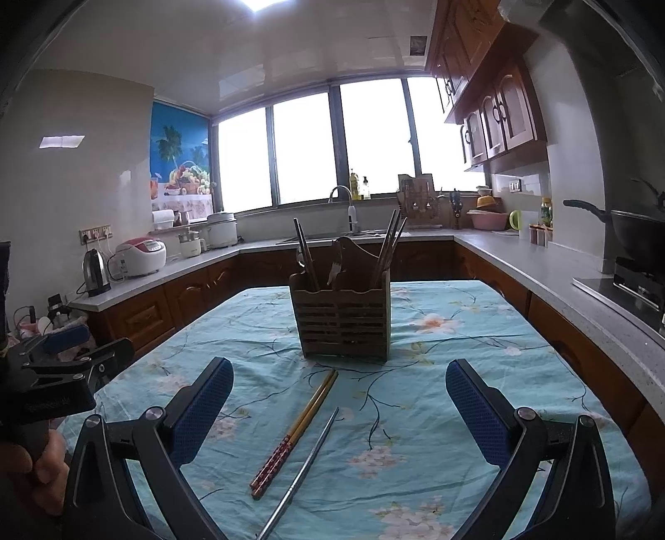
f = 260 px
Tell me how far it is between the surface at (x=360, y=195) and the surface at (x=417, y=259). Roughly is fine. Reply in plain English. Measured in 3D, the distance from the surface at (x=360, y=195) to the surface at (x=417, y=259) is 33 inches.
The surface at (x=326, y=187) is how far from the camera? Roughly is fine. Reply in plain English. From the viewpoint of this photo, the surface at (x=326, y=187) is 87 inches away.
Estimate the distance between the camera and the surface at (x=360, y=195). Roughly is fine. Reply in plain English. In this image, the depth of the surface at (x=360, y=195) is roughly 79 inches.
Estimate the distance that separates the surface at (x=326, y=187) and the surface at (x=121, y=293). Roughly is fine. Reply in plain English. The real-world distance between the surface at (x=326, y=187) and the surface at (x=121, y=293) is approximately 74 inches.
